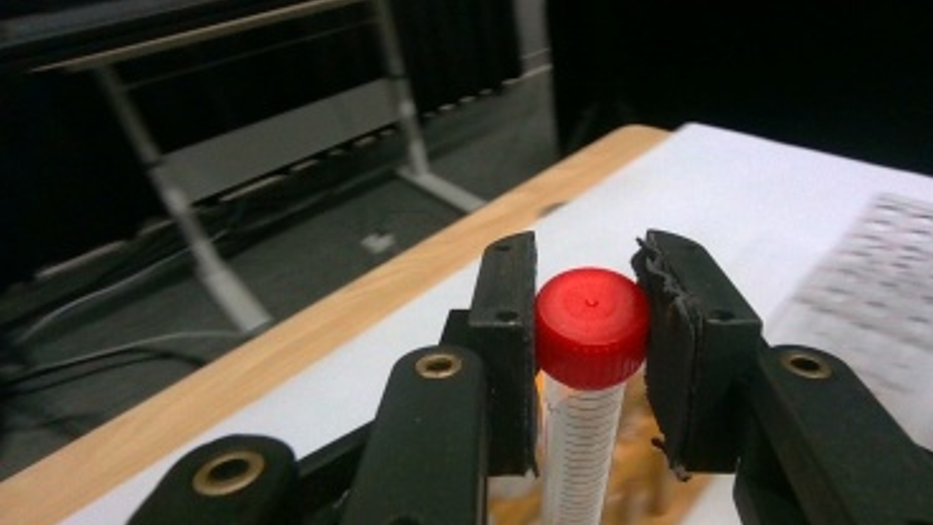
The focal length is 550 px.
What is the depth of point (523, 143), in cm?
220.4
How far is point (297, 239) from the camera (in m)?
1.783
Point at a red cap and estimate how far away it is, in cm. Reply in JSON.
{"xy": [591, 318], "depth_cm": 9.3}
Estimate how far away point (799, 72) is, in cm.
108.7
